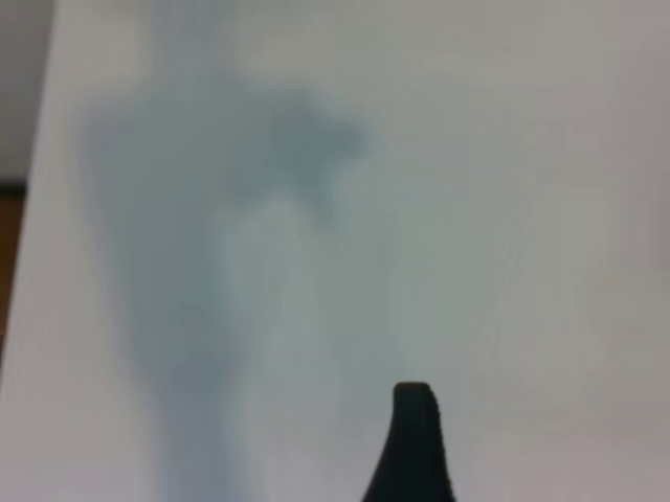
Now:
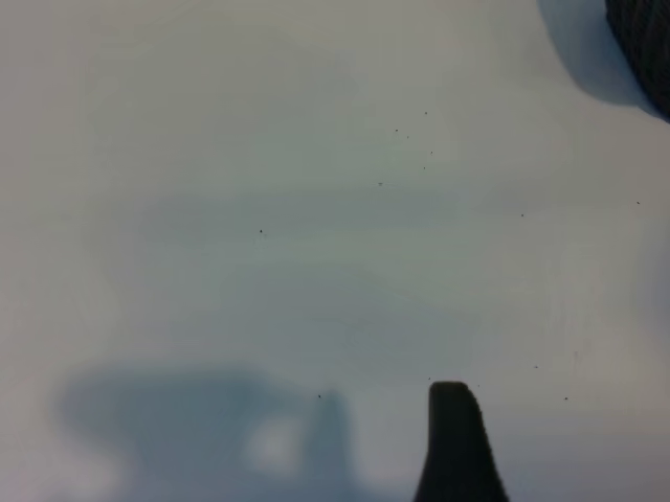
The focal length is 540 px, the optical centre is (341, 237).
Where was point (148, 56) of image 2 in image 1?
[277, 238]
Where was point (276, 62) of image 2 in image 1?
[395, 259]
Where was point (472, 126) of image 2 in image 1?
[565, 357]
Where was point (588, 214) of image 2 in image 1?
[644, 463]
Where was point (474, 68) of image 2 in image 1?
[583, 291]
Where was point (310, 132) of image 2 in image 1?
[416, 343]
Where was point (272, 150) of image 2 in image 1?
[380, 357]
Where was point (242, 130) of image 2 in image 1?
[356, 332]
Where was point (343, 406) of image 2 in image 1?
out of view
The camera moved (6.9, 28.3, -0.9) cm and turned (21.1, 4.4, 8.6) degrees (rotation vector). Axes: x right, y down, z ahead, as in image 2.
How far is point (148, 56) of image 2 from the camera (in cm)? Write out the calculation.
In image 1: (277, 238)
Lens distortion: small
Without the rotation = (277, 238) rotated by (-21.1, -4.4, -8.6) degrees = (244, 461)
Parallax in y = 461 − 56 = 405 px
Pixels from centre = 461 − 237 = 224 px
Depth = (focal length × move down − pixels from centre × move ahead) / parallax = (540 × 28.3 − 224 × (-0.9)) / 405 = (15282 − (-201.6)) / 405 = 15483.6 / 405 = 38.2 cm
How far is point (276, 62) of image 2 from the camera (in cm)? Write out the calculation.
In image 1: (395, 259)
Lens distortion: small
Without the rotation = (395, 259) rotated by (-21.1, -4.4, -8.6) degrees = (375, 463)
Parallax in y = 463 − 62 = 401 px
Pixels from centre = 463 − 237 = 226 px
Depth = (focal length × move down − pixels from centre × move ahead) / parallax = (540 × 28.3 − 226 × (-0.9)) / 401 = (15282 − (-203.4)) / 401 = 15485.4 / 401 = 38.6 cm
